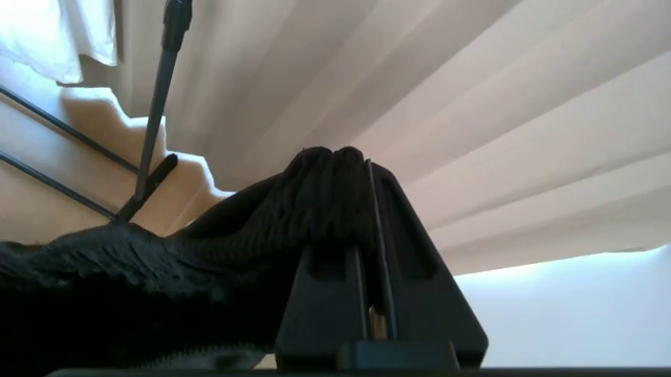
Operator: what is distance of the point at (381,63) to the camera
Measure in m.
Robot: 0.640 meters.
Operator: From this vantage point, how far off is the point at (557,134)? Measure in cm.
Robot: 59.8 centimeters.
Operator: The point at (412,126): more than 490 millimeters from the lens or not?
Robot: Yes.
